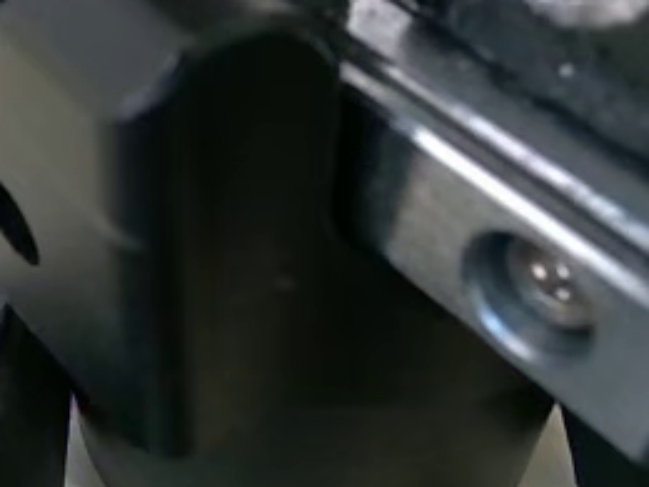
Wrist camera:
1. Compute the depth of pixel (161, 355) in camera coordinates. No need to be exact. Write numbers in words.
fifty-five millimetres
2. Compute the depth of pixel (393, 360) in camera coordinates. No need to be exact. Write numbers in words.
sixty-five millimetres
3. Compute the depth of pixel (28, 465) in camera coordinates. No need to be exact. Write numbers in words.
seventy-two millimetres
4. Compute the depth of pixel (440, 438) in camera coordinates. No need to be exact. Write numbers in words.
seventy-six millimetres
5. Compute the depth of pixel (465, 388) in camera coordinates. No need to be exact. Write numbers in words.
seventy-one millimetres
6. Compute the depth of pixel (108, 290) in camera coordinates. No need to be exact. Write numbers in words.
fifty-four millimetres
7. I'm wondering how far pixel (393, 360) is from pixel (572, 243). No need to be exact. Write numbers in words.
eighteen millimetres
